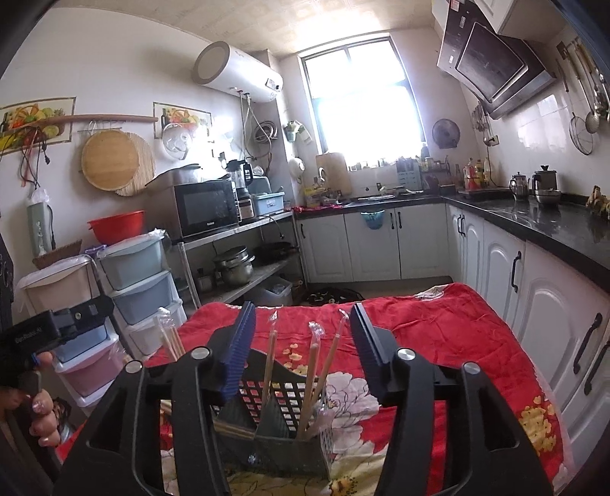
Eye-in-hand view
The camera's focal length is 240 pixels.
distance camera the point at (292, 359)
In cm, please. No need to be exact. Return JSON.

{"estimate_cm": 41}

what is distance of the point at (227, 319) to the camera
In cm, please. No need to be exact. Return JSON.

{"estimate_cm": 63}

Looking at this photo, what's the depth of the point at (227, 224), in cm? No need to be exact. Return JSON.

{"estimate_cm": 125}

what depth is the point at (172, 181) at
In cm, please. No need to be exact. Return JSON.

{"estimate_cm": 99}

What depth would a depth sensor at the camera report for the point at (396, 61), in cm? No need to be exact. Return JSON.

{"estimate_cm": 179}

